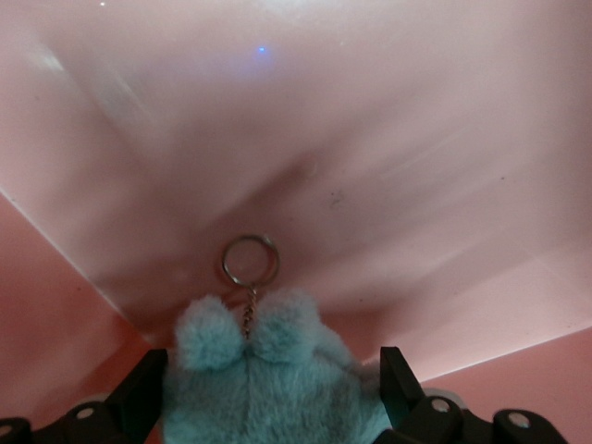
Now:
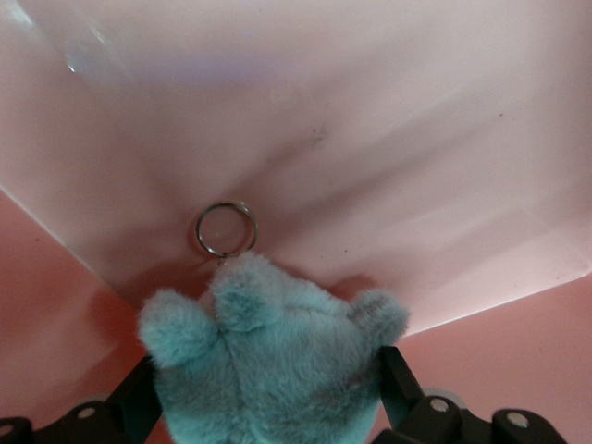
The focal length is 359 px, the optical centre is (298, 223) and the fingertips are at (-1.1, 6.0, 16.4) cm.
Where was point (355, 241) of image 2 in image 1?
[370, 291]
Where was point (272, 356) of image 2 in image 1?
[286, 394]
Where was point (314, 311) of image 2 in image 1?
[335, 363]
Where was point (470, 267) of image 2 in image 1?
[480, 315]
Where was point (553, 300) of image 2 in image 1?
[566, 348]
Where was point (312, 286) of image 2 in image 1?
[338, 338]
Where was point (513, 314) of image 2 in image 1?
[526, 361]
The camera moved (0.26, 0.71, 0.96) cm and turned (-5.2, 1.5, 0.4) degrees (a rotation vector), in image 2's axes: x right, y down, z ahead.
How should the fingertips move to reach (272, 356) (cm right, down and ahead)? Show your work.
In image 1: (286, 394)
Lens distortion: small
Corrected for the turn = (286, 394) rotated by (5.2, -1.5, -0.4) degrees = (278, 356)
Shift in x = 278 - 272 = 6 px, too small to triangulate
Depth: about 13.8 cm
Right of the camera = (x - centre x) * depth / focal length = (272 - 298) * 13.8 / 359 = -1.0 cm
Down from the camera = (y - centre y) * depth / focal length = (356 - 223) * 13.8 / 359 = 5.1 cm
From the fingertips = (right, down, depth) - fingertips = (-1.0, 5.1, 13.8) - (-1.1, 6.0, 16.4) = (0.1, -0.9, -2.6) cm
Between the fingers? maybe
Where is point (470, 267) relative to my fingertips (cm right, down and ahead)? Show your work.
In image 1: (480, 315)
Lens distortion: small
Corrected for the turn = (480, 315) rotated by (5.2, -1.5, -0.4) degrees = (466, 279)
Shift in y = 279 - 267 = 12 px
Pixels from centre = 279 - 223 = 56 px
Depth = (focal length * move down - pixels from centre * move ahead) / shift = (359 * 0.71 - 56 * 0.96) / 12 = (254.89 - 53.76) / 12 = 201.13 / 12 = 16.8 cm
Right of the camera = (x - centre x) * depth / focal length = (470 - 298) * 16.8 / 359 = 8.0 cm
Down from the camera = (y - centre y) * depth / focal length = (267 - 223) * 16.8 / 359 = 2.1 cm
From the fingertips = (right, down, depth) - fingertips = (8.0, 2.1, 16.8) - (-1.1, 6.0, 16.4) = (9.1, -3.9, 0.4) cm
Between the fingers? no
